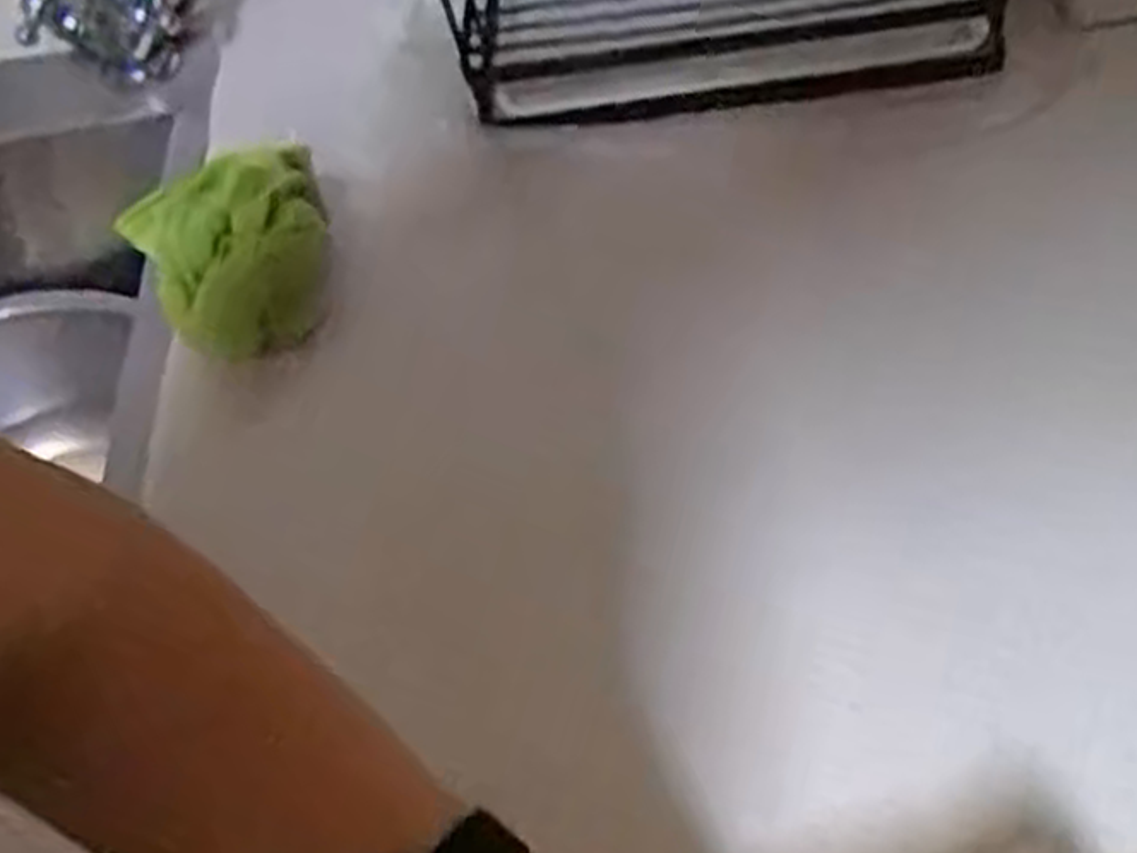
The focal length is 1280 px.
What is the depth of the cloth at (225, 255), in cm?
62.3
